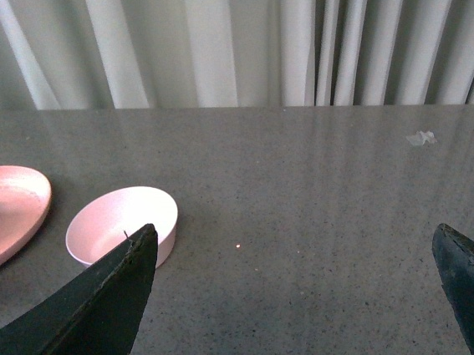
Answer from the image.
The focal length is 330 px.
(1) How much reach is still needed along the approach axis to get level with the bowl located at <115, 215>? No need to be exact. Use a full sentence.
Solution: The fingertips would draw level with the bowl located at <115, 215> after a forward move of 24 cm.
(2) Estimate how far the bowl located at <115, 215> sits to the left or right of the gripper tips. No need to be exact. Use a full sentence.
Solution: Lining my fingers up with the bowl located at <115, 215> takes a sideways move of 20 cm left.
